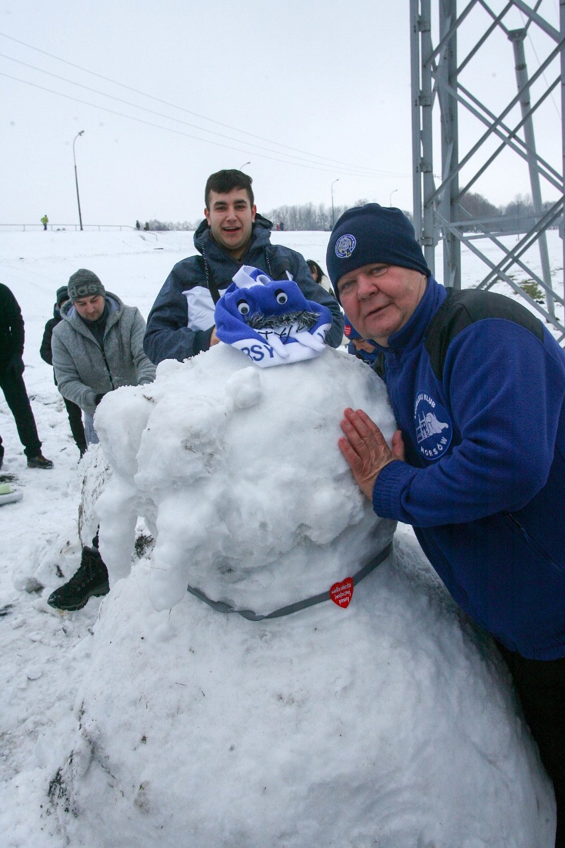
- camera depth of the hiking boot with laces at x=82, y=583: 2.9 metres
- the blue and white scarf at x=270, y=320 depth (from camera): 1.8 metres
